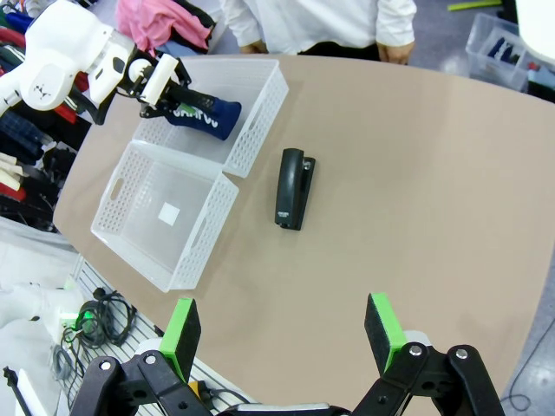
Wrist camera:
Distance (the stapler located at x=292, y=187, the spot at pixel x=70, y=391) = 101.3 cm
lens-to-stapler located at x=292, y=187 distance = 44.7 cm
camera depth of the spot at pixel x=303, y=299 = 44.0 cm
nearer to lens (the spot at pixel x=42, y=235 / the spot at pixel x=533, y=259) = the spot at pixel x=533, y=259
camera range to the spot at pixel x=119, y=55 = 39.7 cm
